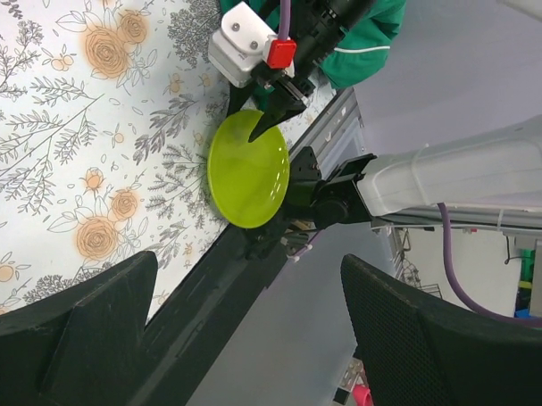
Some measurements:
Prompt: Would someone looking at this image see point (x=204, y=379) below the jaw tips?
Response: yes

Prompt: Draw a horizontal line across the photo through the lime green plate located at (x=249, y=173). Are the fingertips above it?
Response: no

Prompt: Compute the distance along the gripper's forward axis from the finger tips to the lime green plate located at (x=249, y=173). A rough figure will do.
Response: 26 centimetres

